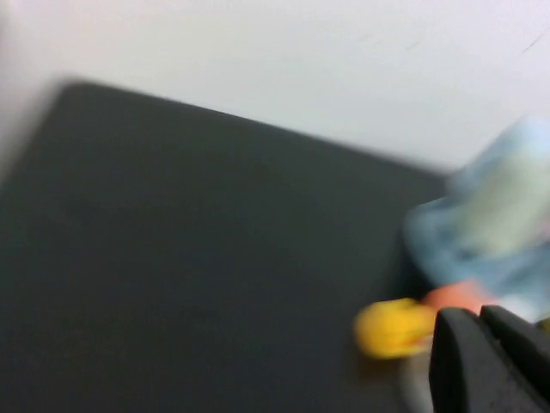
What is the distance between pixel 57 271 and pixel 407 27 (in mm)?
472

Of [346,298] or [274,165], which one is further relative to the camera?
[274,165]

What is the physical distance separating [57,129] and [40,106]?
4.60 inches

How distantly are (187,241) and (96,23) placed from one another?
279 millimetres

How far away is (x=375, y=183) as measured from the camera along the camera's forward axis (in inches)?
25.11

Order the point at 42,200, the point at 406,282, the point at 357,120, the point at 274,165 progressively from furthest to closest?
the point at 357,120 > the point at 274,165 > the point at 406,282 > the point at 42,200

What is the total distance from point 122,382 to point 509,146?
17.52 inches

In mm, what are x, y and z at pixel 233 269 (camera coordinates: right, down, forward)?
(-37, 50, 443)

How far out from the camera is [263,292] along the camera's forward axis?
17.12 inches

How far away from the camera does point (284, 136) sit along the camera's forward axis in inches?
25.70

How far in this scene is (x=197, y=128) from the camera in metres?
0.601

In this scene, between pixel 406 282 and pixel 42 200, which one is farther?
pixel 406 282

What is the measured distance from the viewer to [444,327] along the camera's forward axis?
108 mm

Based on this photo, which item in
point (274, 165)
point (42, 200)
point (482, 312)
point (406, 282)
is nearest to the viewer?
point (482, 312)

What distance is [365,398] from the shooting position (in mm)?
391

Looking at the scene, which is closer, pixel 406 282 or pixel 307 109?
pixel 406 282

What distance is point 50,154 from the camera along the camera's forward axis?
0.483 m

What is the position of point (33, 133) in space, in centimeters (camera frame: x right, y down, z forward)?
(-23.2, -7.4, 50.1)

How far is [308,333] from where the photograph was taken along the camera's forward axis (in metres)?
0.418

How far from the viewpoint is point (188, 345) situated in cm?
37.0

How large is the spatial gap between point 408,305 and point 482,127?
1.223 ft

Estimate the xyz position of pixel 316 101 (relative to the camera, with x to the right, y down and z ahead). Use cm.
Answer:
(5.0, -13.9, 66.3)

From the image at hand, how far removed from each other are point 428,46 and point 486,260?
0.268m
